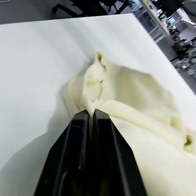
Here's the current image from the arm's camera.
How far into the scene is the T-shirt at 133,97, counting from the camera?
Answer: 0.164 m
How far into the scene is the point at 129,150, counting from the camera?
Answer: 0.062 m
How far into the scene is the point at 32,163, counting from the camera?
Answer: 0.074 m
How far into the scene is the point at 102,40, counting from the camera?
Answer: 0.243 m
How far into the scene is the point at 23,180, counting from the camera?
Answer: 0.067 m
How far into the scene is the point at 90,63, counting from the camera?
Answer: 0.174 m
